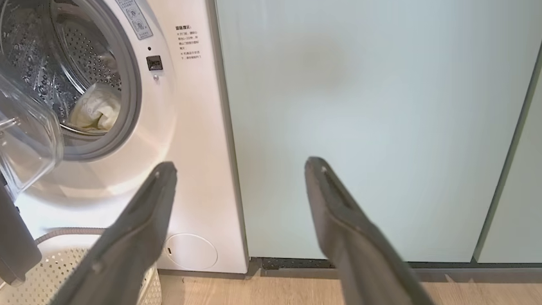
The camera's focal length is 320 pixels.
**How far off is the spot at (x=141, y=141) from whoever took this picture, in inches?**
The spot at (x=141, y=141) sits about 20.9 in away.

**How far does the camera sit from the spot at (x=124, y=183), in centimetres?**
It's about 57.8 cm away.

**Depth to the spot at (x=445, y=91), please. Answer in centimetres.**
Estimated at 44.8 cm.

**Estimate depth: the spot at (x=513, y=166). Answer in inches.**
Approximately 20.1 in.

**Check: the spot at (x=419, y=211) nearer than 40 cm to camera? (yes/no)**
no

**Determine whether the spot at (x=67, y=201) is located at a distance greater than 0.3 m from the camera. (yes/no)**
yes

